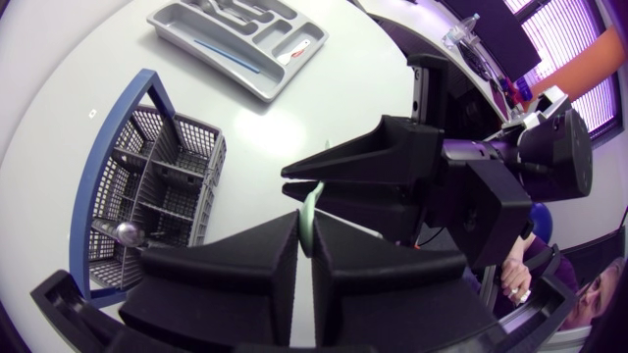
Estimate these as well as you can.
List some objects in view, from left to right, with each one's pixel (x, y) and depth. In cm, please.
1. metal spoon: [129, 233], 17.2 cm
2. gray cutlery tray: [255, 31], 43.0 cm
3. clear plastic bottle: [462, 29], 78.4 cm

